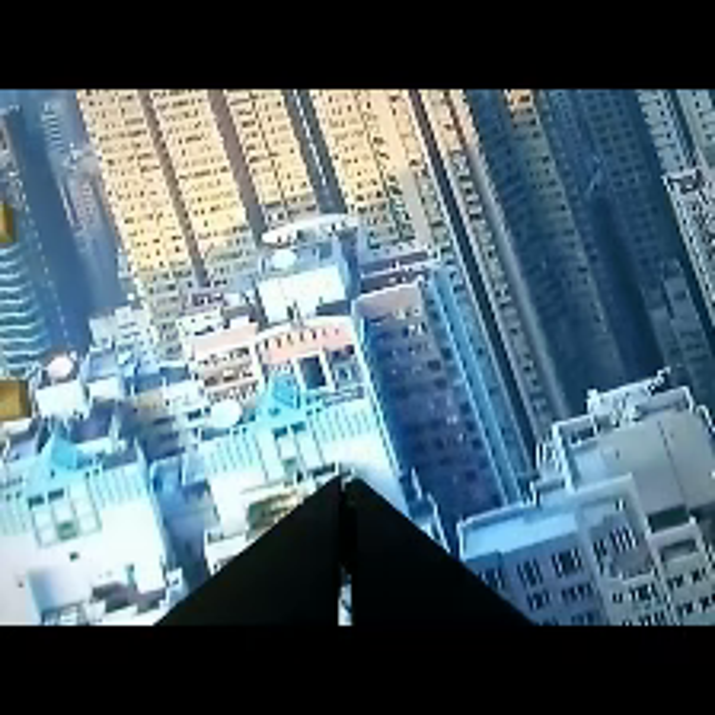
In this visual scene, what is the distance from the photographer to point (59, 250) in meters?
0.407
